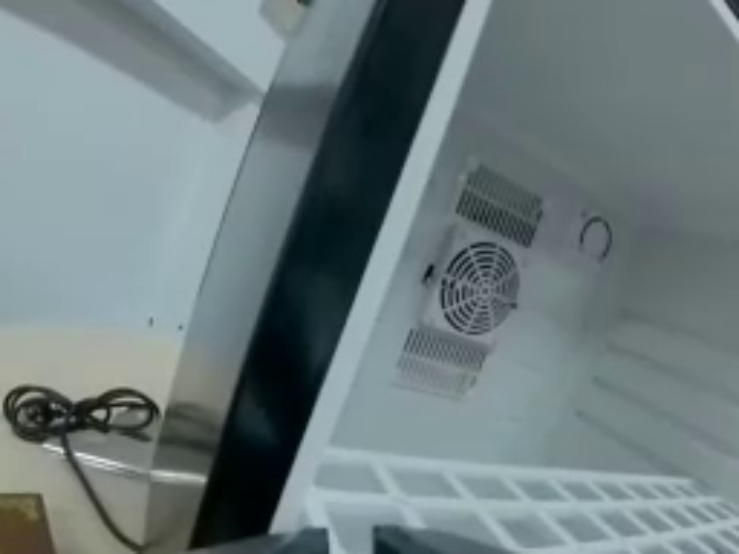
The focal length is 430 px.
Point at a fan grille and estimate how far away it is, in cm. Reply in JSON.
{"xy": [480, 284], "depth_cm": 36.7}
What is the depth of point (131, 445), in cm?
45.5
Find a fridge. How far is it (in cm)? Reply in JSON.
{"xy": [544, 284], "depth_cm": 39.6}
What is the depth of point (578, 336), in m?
0.426
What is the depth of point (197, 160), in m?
1.481
